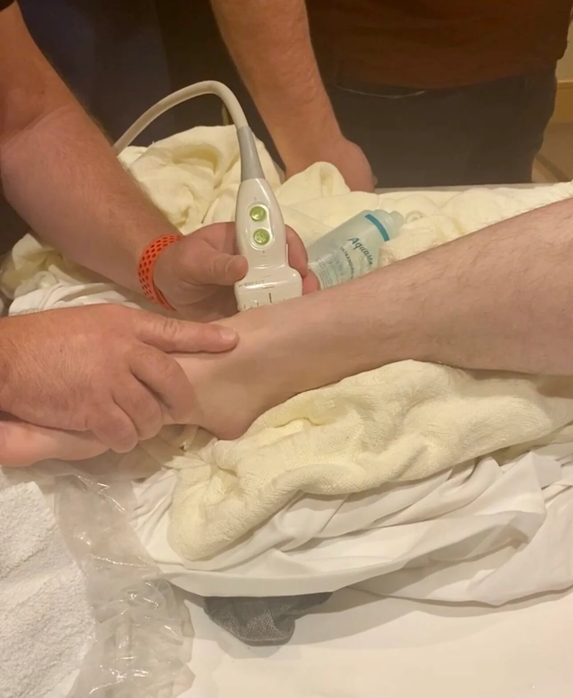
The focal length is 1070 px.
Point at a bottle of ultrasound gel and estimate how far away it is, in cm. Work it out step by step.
Position in the image: (352, 246)
Opposite edges: (315, 274), (399, 214)
Size in the image = √((399 − 315)² + (274 − 214)²) = 103 px
Physical size ≈ 8.7 cm
Depth = focal length × physical size / size in the image = 1070 × 8.7 / 103 = 90.4 cm
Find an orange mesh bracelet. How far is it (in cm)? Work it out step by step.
Position in the image: (150, 267)
Opposite edges: (150, 300), (158, 237)
Size in the image = √((158 − 150)² + (300 − 237)²) = 64 px
Physical size ≈ 5.3 cm
Depth = focal length × physical size / size in the image = 1070 × 5.3 / 64 = 88.6 cm
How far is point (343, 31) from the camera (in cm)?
114.5
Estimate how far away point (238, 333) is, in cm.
81.7
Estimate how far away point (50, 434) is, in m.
0.784
